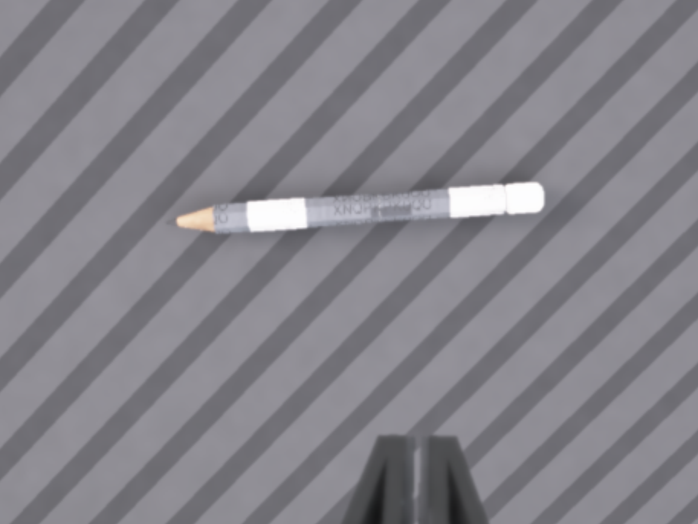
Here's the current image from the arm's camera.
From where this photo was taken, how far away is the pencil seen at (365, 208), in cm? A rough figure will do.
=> 24 centimeters
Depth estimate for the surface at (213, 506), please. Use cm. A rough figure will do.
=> 26 centimeters
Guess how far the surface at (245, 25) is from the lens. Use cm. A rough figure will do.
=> 23 centimeters
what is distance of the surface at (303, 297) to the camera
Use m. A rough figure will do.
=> 0.25 meters
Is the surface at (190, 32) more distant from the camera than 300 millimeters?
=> No
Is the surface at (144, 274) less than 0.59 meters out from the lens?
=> Yes
